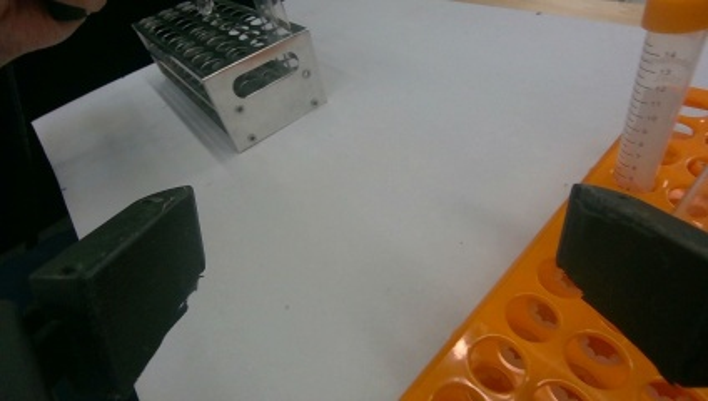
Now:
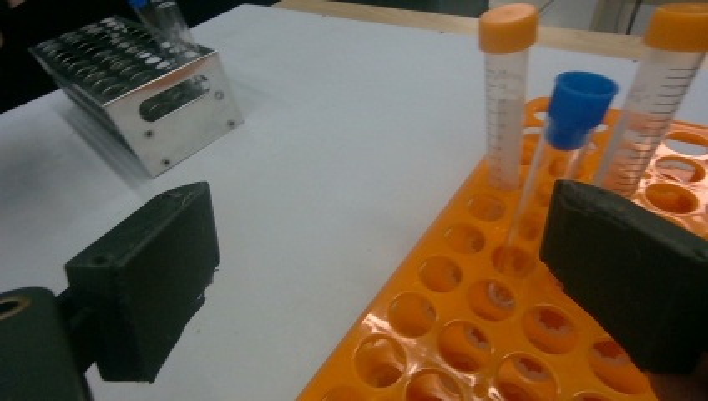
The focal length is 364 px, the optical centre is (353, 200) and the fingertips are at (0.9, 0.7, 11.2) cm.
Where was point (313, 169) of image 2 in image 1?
[400, 154]
